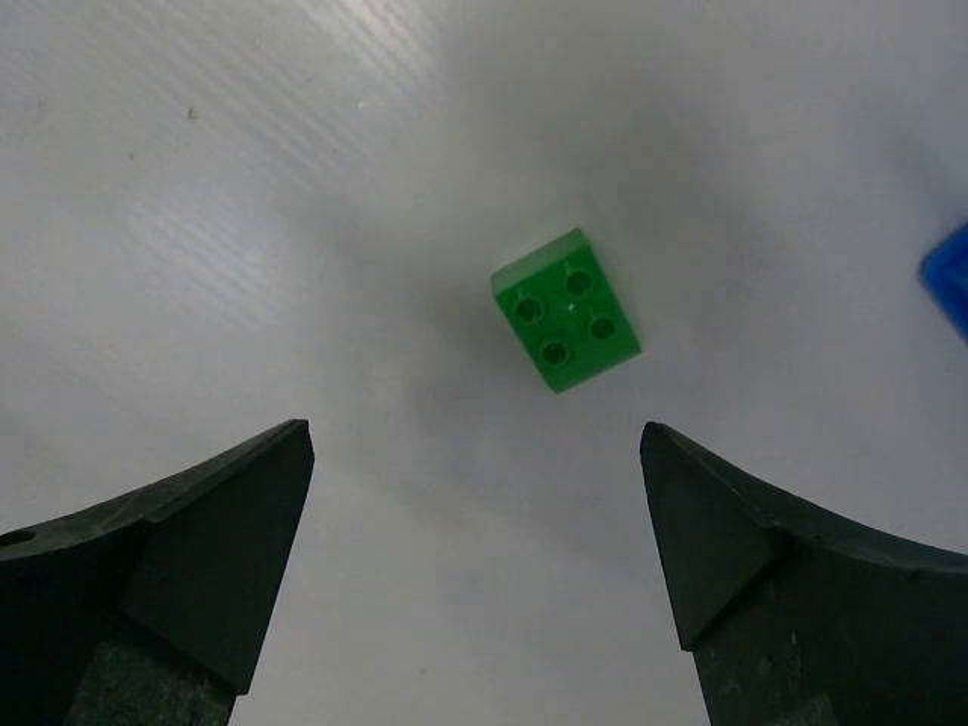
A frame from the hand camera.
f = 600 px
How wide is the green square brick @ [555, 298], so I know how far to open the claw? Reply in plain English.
3.1 cm
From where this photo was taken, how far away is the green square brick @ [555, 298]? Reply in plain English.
That's 17.4 cm.
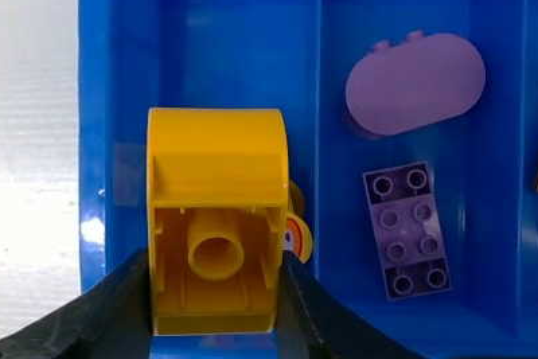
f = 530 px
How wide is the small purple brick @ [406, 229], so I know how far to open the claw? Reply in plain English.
3.1 cm
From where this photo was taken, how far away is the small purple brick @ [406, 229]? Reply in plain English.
That's 25.3 cm.
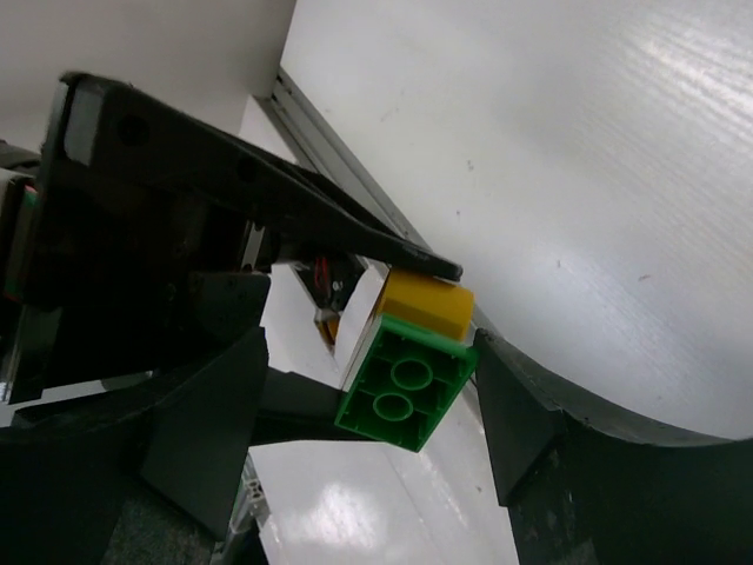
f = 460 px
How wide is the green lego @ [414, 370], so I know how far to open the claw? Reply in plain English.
3.2 cm
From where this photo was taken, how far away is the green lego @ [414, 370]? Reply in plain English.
That's 14.6 cm.
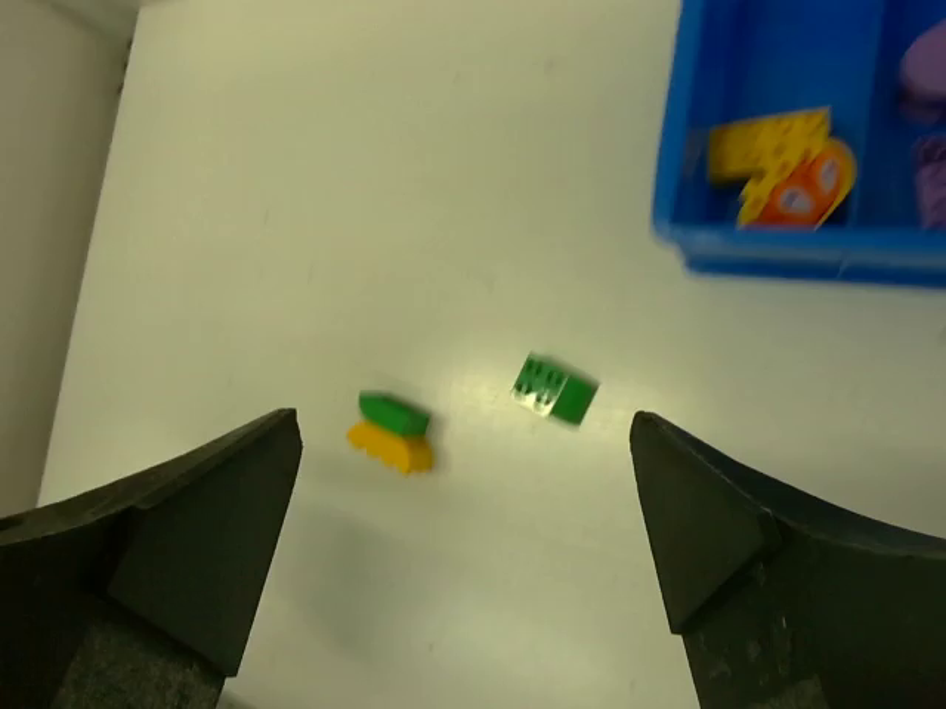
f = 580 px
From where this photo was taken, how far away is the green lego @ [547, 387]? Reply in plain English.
That's 38.4 cm.
